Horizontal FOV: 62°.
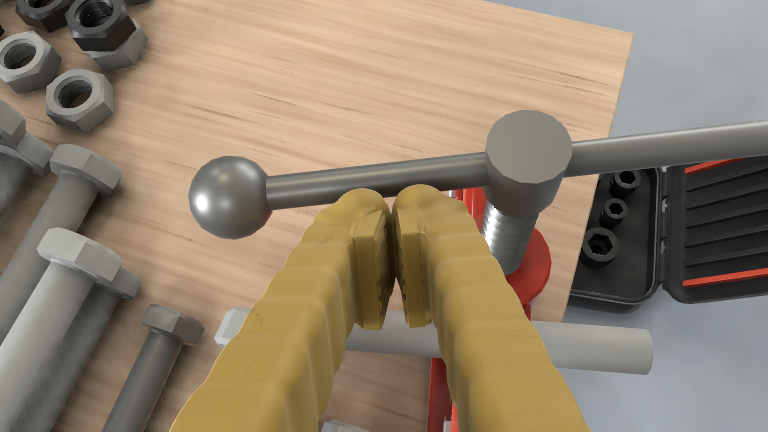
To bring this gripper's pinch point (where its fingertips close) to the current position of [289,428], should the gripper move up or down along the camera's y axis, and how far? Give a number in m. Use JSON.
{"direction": "down", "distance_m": 0.031}

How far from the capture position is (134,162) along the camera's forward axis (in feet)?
2.117

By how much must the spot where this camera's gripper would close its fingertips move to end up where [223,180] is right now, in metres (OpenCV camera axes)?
(-0.060, -0.023, -0.008)

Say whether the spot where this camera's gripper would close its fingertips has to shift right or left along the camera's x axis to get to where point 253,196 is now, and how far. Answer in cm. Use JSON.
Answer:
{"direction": "left", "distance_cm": 5.0}

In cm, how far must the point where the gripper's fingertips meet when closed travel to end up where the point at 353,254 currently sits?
3.9

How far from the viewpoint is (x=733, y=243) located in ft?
4.041

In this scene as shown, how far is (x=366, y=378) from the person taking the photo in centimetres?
54.1

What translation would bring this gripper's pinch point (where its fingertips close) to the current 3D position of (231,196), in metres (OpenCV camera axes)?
(-0.057, -0.017, -0.009)

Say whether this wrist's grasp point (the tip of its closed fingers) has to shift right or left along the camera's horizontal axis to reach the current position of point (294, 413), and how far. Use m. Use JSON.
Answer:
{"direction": "left", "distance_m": 0.022}

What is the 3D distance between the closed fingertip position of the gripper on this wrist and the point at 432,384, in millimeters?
312

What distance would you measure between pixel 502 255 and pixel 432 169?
83 mm

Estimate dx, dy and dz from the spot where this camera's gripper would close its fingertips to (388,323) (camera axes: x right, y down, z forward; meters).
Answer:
(0.000, 0.072, 0.253)

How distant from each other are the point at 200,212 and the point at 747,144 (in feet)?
0.648

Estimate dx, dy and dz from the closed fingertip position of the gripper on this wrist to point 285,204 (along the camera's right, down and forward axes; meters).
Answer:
(-0.040, -0.015, 0.002)

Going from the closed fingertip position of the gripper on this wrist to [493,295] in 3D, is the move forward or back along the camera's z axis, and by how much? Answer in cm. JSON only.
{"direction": "back", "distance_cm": 8.3}

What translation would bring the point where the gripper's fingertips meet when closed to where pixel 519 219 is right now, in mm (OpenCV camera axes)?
(52, -9, 27)

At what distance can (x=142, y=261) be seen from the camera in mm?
600

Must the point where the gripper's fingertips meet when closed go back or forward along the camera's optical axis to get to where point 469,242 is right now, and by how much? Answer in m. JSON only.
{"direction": "back", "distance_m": 0.046}

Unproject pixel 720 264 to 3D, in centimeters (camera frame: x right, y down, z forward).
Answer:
(65.4, 9.4, 123.8)

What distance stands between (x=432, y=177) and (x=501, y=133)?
1.15 inches
